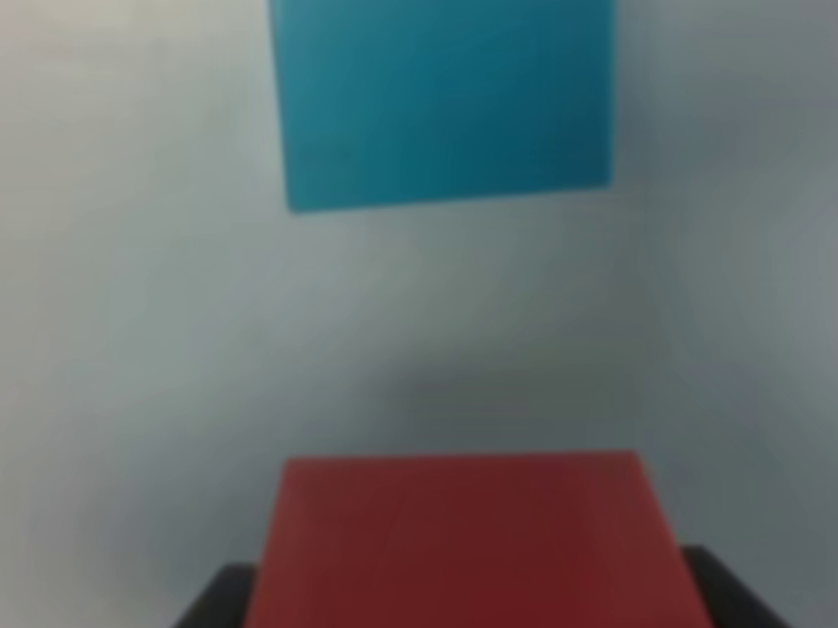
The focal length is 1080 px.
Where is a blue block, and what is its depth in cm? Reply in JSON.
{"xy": [444, 43], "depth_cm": 12.8}
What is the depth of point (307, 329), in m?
0.179
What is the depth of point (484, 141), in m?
0.132
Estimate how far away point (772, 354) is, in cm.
18.8
